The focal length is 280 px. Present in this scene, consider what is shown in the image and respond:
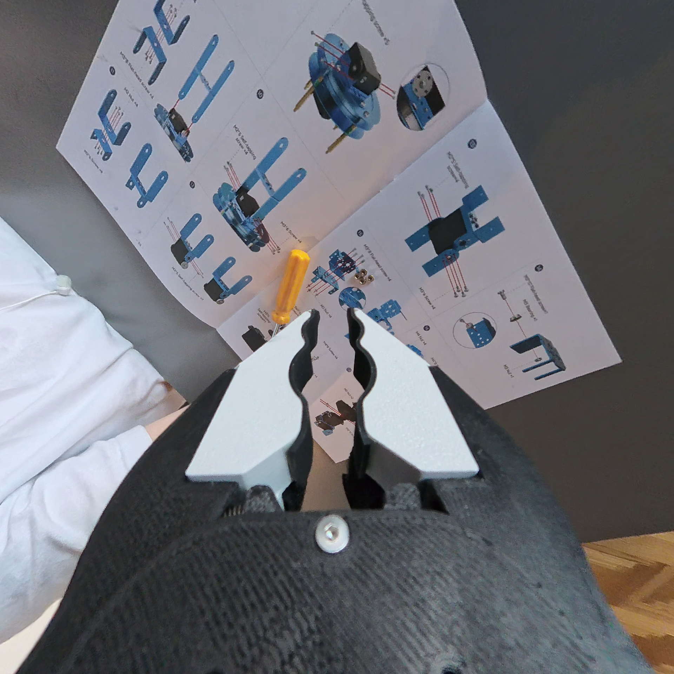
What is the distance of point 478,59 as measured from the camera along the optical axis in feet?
0.54

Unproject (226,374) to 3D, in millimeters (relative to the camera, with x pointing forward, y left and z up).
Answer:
(93, 37, -12)

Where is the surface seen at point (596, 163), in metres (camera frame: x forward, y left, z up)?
(0.171, -0.157, 0.105)

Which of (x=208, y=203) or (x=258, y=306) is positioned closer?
(x=208, y=203)

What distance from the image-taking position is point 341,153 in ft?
0.62

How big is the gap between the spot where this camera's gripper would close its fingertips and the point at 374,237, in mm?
97

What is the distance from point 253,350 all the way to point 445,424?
25.0 centimetres

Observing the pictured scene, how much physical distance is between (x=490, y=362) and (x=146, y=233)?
0.33 meters

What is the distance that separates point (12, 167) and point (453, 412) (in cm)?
43.3

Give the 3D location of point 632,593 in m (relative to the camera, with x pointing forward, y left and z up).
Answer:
(1.926, -2.014, -1.744)

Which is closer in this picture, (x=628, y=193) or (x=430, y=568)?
(x=430, y=568)

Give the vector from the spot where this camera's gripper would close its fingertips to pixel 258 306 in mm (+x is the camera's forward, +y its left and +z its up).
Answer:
(118, 74, 16)

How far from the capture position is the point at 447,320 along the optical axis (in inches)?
9.26

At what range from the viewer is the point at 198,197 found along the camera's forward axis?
0.753ft

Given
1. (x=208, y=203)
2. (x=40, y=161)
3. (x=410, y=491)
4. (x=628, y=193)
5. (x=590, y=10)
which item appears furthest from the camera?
(x=40, y=161)

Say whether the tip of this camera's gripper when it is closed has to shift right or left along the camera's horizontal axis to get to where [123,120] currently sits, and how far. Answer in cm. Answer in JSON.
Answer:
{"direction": "left", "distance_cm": 16.8}

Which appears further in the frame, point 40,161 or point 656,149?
point 40,161

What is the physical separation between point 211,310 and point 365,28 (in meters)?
0.24

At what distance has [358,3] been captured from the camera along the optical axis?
156 mm

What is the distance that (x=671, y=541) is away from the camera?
166.8 cm

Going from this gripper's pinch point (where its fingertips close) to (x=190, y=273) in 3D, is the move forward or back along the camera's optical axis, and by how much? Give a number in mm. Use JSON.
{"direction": "forward", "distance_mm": 108}

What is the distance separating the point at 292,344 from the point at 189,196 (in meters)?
0.20

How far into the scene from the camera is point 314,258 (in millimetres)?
238

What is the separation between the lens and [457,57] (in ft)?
0.51

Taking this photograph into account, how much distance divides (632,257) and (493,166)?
0.11 meters

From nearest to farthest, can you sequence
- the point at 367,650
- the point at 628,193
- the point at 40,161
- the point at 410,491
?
the point at 367,650
the point at 410,491
the point at 628,193
the point at 40,161

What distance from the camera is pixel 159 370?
1.136 ft
